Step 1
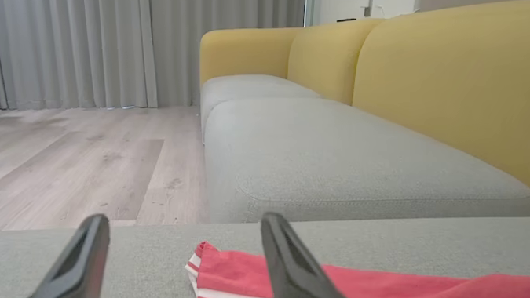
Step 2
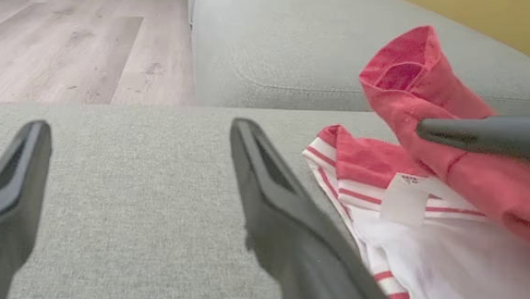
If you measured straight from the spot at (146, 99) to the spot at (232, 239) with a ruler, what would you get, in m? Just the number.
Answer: 1.18
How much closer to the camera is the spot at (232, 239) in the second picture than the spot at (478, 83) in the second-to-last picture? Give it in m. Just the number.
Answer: 0.74
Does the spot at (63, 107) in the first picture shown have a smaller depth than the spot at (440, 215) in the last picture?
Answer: No.
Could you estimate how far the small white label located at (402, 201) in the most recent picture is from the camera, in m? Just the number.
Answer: 0.28
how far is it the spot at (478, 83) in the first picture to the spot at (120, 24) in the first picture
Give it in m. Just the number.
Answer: 3.16
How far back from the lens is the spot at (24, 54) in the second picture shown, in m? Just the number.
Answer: 1.61
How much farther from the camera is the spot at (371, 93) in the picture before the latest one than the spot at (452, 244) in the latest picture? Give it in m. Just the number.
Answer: 1.33
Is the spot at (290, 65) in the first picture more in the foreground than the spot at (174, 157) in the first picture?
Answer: No.
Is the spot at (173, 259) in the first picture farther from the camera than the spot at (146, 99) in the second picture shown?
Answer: No.
